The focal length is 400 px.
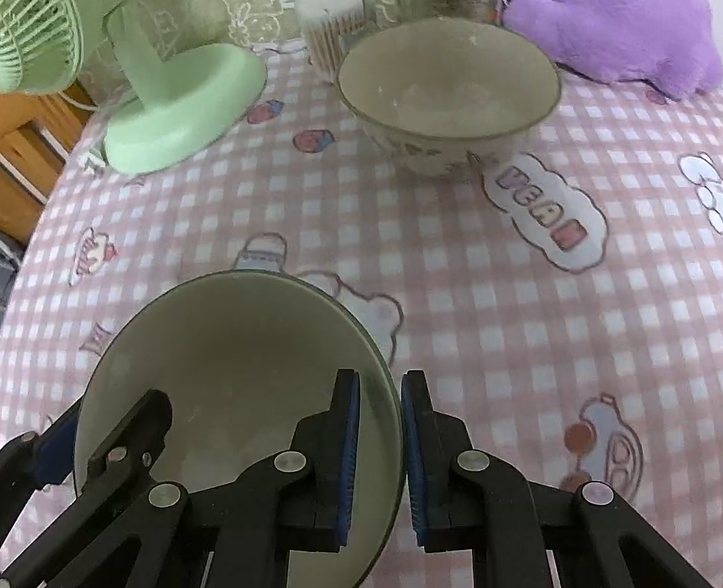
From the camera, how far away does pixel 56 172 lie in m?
0.50

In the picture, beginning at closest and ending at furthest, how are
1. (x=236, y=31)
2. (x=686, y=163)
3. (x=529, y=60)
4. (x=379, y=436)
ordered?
(x=379, y=436), (x=529, y=60), (x=686, y=163), (x=236, y=31)

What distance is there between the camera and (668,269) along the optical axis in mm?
194

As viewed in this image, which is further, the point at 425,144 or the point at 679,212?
the point at 679,212

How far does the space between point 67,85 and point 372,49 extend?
8.65 inches

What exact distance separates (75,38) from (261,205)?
6.71 inches

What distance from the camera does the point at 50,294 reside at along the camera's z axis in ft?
0.86

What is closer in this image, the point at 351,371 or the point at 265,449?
the point at 351,371

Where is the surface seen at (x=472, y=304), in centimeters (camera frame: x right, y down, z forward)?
(5.8, 0.6, 20.7)

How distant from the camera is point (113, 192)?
0.29 meters

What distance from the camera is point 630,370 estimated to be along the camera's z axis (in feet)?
0.58

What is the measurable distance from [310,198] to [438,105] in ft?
0.34

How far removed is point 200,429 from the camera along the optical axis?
0.15 metres

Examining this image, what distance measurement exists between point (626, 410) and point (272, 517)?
0.18 meters

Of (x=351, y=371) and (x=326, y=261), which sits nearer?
(x=351, y=371)

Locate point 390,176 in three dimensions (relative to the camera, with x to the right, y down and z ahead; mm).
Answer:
(19, -75, 251)

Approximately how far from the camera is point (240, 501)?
0.220ft

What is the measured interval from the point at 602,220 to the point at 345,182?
16.6 cm

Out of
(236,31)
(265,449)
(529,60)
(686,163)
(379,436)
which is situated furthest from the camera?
(236,31)

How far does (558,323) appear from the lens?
0.638 ft

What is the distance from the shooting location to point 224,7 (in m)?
0.32

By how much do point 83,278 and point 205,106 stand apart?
0.17 metres

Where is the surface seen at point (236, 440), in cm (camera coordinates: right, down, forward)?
(-5.3, 6.1, 15.6)
